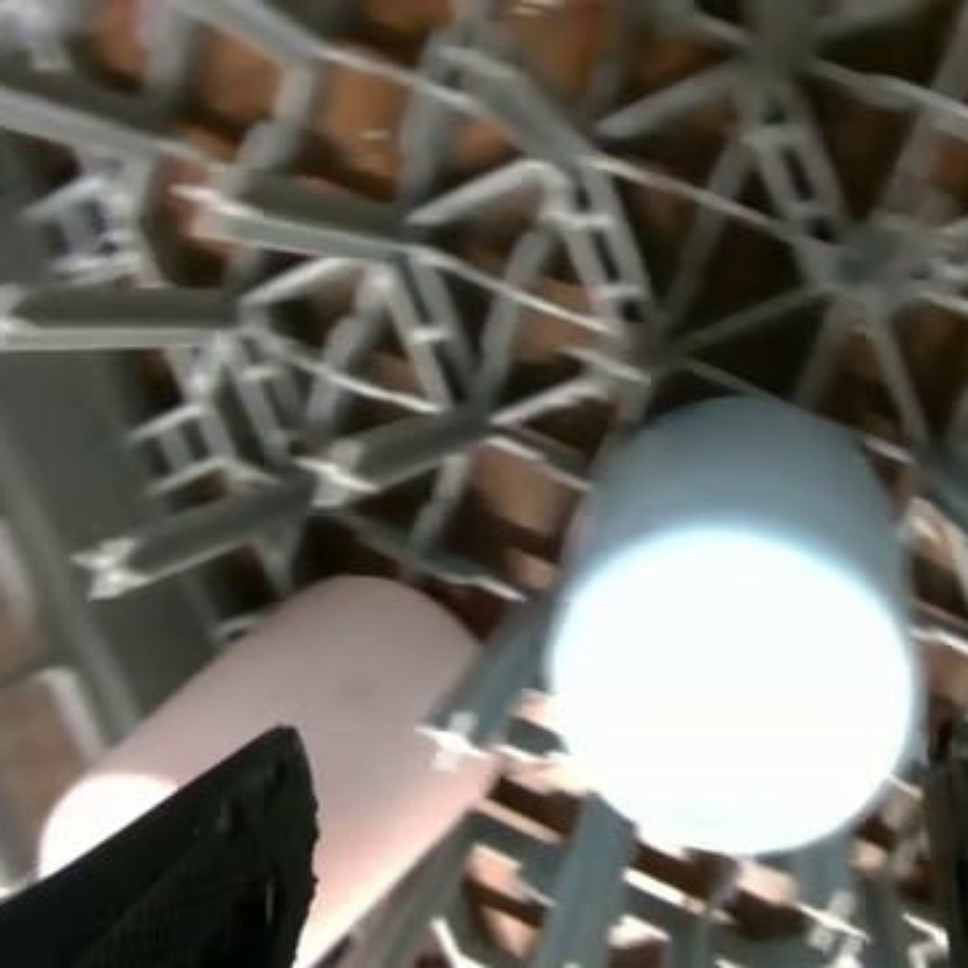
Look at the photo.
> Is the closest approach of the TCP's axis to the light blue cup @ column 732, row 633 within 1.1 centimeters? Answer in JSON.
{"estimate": false}
